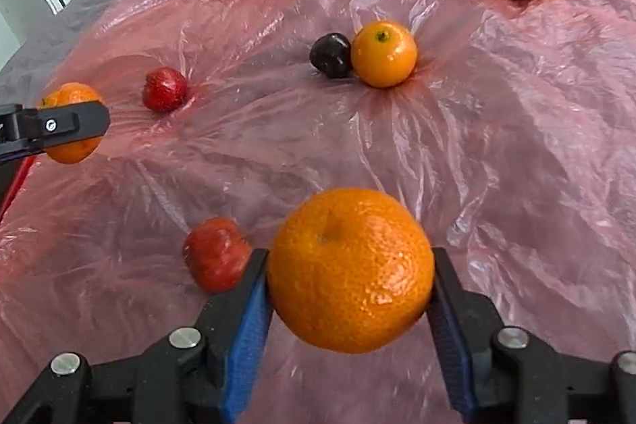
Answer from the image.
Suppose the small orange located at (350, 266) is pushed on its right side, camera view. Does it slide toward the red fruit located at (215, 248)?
Yes

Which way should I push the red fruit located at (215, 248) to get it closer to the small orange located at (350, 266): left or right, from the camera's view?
Right

